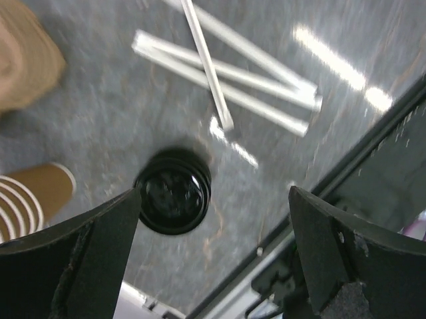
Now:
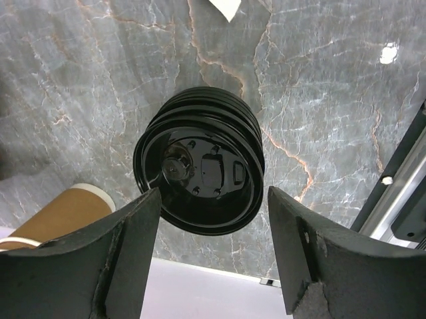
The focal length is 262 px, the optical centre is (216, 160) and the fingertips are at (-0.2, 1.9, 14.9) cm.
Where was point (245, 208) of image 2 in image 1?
[184, 225]
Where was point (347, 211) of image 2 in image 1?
[232, 261]
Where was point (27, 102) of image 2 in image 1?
[69, 96]
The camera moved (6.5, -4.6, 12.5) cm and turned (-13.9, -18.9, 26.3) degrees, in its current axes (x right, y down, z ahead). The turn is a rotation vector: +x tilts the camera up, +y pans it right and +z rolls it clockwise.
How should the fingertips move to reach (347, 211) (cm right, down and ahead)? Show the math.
Match in image 1: (232, 261)
Lens distortion: small
With the camera's turn undone = (232, 261) rotated by (13.9, 18.9, -26.3) degrees = (350, 163)
Disparity in y = 163 - 211 = -48 px
Pixels from centre = 163 - 160 = 3 px
Depth = (focal length · move down - pixels from centre · move ahead) / disparity = (262 · (-4.6) - 3 · 12.5) / (-48) = (-1205.2 - 37.5) / (-48) = -1242.7 / (-48) = 25.9 cm
Right of the camera = (x - centre x) · depth / focal length = (347 - 216) · 25.9 / 262 = 12.9 cm
Down from the camera = (y - centre y) · depth / focal length = (211 - 160) · 25.9 / 262 = 5.0 cm
Offset = (right, down, depth) - fingertips = (12.9, 5.0, 25.9) - (-0.2, 1.9, 14.9) = (13.1, 3.1, 11.0) cm
Between the fingers? no
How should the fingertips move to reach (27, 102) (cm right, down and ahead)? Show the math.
Match in image 1: (69, 96)
Lens distortion: small
With the camera's turn undone = (69, 96) rotated by (13.9, 18.9, -26.3) degrees = (135, 89)
Disparity in x = 135 - 27 = 108 px
Pixels from centre = 135 - 216 = -81 px
Depth = (focal length · move right - pixels from centre · move ahead) / disparity = (262 · 6.5 - (-81) · 12.5) / 108 = (1703 - (-1012.5)) / 108 = 2715.5 / 108 = 25.1 cm
Right of the camera ≈ -18.4 cm
Down from the camera ≈ -5.6 cm
Offset = (right, down, depth) - fingertips = (-18.4, -5.6, 25.1) - (-0.2, 1.9, 14.9) = (-18.2, -7.5, 10.2) cm
Between the fingers? no
